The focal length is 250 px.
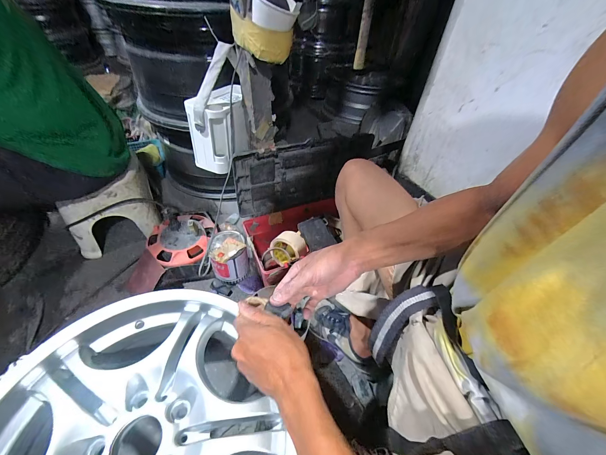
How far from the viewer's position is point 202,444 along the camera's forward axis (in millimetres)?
357

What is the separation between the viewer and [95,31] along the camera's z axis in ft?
5.316

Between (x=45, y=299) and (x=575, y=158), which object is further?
(x=45, y=299)

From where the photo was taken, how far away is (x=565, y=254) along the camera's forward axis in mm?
193

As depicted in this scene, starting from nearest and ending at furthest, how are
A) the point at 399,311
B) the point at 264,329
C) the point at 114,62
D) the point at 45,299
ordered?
the point at 264,329
the point at 399,311
the point at 45,299
the point at 114,62

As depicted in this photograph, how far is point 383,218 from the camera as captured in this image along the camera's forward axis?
523 mm

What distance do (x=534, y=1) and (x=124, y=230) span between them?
105.2 centimetres

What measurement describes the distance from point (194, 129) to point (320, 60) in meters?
1.051

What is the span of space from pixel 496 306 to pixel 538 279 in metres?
0.045

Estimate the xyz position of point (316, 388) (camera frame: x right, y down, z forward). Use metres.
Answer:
(0.013, 0.163, 0.257)

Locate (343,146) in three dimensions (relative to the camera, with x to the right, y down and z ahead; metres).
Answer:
(0.115, -0.230, 0.726)

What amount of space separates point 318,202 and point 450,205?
48.6 centimetres

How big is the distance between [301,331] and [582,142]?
0.568 metres

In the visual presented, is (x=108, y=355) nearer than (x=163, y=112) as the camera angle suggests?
Yes

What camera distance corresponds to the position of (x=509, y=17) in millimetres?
388

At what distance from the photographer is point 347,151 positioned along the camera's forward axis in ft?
2.443

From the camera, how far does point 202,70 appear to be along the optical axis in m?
0.665

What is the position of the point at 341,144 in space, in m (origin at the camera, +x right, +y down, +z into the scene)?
(0.109, -0.234, 0.719)

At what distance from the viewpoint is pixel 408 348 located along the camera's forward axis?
0.342 m

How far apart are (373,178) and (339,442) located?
1.364ft

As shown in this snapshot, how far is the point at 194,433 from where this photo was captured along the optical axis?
39.1 centimetres

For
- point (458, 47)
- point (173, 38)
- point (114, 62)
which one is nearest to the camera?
point (458, 47)

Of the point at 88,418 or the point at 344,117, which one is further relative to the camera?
the point at 344,117
